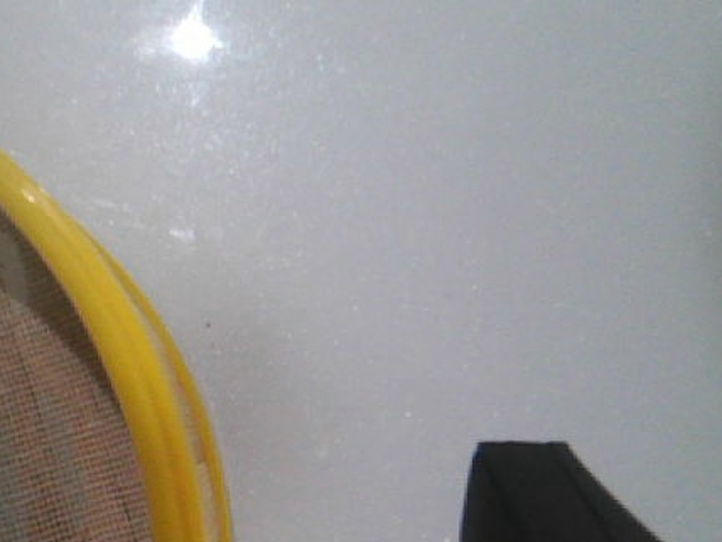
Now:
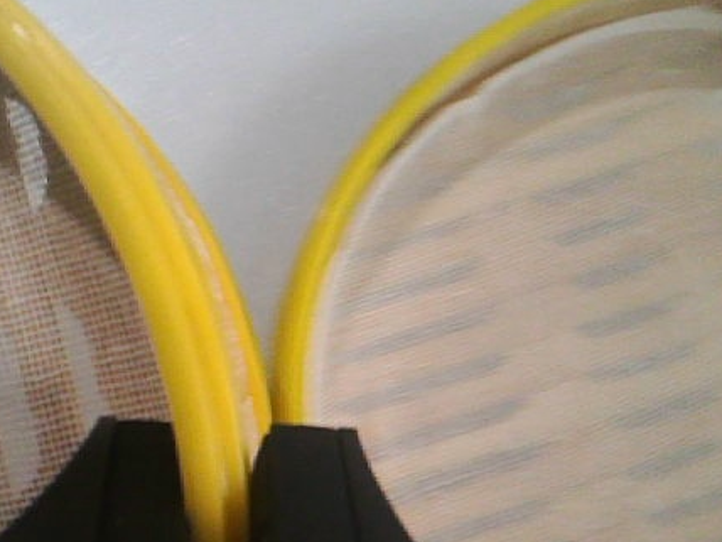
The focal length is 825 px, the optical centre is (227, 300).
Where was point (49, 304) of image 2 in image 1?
moved
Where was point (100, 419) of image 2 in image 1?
moved
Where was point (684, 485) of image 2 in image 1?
out of view
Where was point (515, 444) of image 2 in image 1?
out of view
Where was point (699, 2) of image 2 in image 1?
out of view
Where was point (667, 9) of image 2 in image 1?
out of view
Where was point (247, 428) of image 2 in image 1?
moved
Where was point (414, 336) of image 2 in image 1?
out of view
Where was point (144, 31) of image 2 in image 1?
out of view
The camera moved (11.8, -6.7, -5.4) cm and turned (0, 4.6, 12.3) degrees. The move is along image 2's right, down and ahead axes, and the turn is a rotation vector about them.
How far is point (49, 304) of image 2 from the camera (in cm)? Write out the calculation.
Same point in image 1: it moved, so can't triangulate
Depth by eye ≈ 15.7 cm
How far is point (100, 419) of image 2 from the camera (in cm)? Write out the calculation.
Same point in image 1: it moved, so can't triangulate
Depth by eye ≈ 11.5 cm
